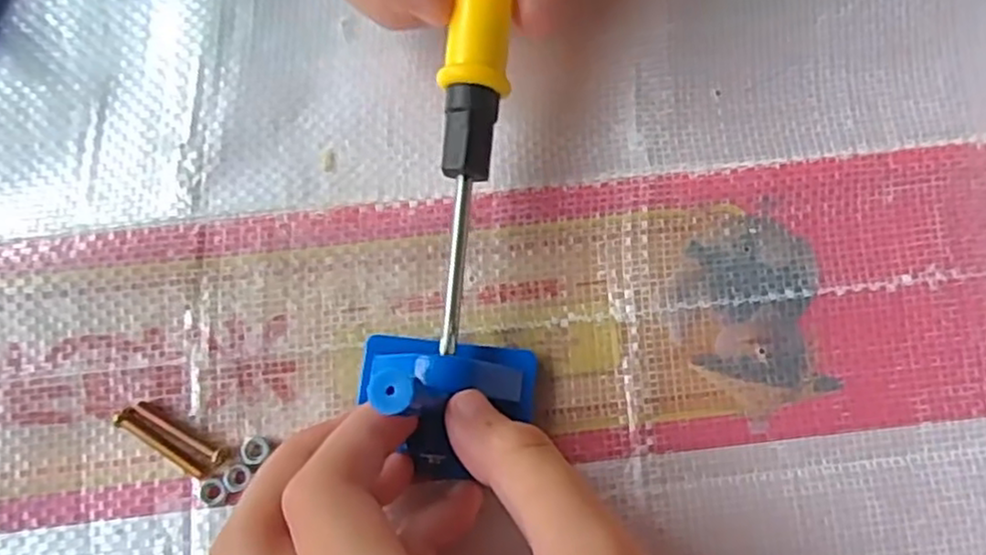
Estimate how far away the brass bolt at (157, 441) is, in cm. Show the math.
Edge pixels: (121, 410), (211, 472)
True size ≈ 2.8 cm
Apparent size = sqrt((211 - 121)^2 + (472 - 410)^2) = 109 px
Focal length ≈ 720 px
Depth = focal length * true size / apparent size = 720 * 2.8 / 109 = 18.5 cm
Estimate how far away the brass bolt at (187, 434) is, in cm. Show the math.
Edge pixels: (135, 406), (227, 462)
True size ≈ 2.7 cm
Apparent size = sqrt((227 - 135)^2 + (462 - 406)^2) = 108 px
Depth = focal length * true size / apparent size = 720 * 2.7 / 108 = 18.0 cm
